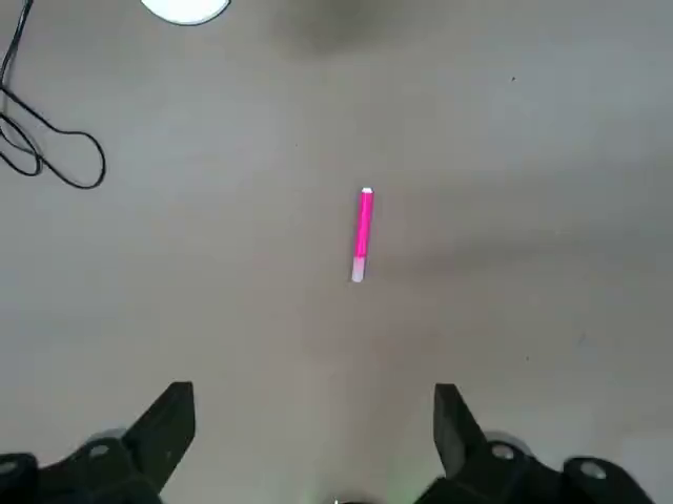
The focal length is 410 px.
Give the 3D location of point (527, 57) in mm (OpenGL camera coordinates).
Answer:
(246, 262, -527)

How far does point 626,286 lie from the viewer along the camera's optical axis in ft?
1.96

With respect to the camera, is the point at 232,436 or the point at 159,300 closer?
the point at 159,300

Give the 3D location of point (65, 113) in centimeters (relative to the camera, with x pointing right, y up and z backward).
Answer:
(-36.2, 19.2, -53.6)

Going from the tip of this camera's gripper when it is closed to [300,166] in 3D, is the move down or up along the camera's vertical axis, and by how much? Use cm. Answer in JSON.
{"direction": "up", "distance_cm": 17.5}

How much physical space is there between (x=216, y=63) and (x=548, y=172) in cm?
46.9

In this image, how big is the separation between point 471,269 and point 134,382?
1.763 ft

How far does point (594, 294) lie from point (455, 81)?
371mm

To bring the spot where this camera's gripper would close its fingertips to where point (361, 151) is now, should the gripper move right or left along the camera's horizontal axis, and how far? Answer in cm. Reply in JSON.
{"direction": "right", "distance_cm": 3.9}

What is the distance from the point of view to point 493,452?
0.314 feet

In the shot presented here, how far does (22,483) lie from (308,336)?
52.4 centimetres

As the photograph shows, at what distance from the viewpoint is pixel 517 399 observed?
63.6 cm

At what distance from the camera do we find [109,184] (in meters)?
0.56

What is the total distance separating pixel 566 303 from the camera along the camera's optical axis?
60.2 centimetres

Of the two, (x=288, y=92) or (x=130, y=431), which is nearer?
(x=130, y=431)

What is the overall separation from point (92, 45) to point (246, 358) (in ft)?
1.54

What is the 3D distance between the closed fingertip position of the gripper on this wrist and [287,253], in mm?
433

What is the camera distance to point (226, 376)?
0.62m

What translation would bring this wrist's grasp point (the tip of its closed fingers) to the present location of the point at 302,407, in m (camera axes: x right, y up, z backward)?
(-0.048, -0.184, -0.479)

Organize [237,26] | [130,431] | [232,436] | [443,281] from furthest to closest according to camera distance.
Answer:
[232,436], [443,281], [237,26], [130,431]

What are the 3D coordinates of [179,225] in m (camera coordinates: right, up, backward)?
(-0.223, 0.046, -0.570)

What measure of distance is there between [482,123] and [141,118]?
454 mm

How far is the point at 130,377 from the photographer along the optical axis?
2.039 ft

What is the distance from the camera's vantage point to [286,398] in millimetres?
631

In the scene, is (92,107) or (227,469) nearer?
(92,107)

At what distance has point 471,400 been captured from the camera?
63.5 centimetres

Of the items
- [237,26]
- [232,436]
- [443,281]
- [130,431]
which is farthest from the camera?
[232,436]
